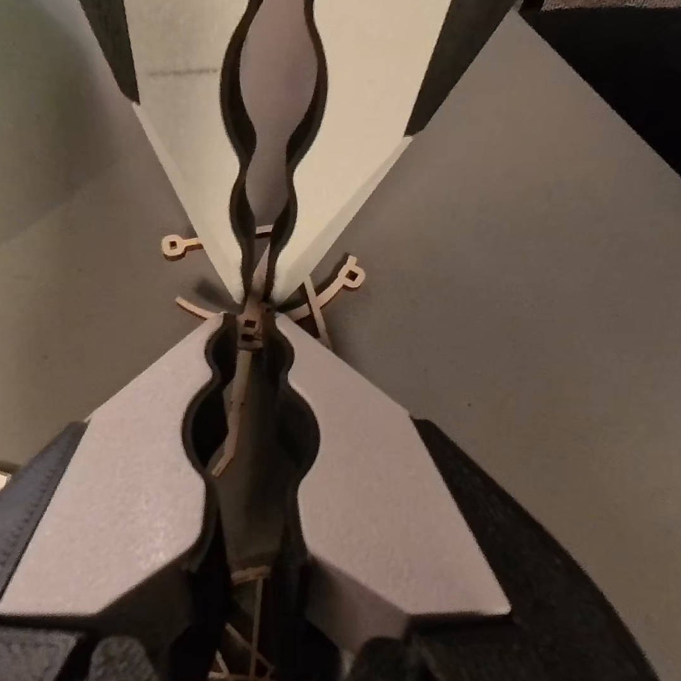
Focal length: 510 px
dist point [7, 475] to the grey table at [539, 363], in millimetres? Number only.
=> 160
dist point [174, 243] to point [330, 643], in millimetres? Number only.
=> 129
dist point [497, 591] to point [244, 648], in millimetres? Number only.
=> 85
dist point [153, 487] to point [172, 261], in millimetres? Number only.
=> 106
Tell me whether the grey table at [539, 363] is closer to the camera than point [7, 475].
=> no
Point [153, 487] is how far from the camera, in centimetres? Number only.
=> 7.6
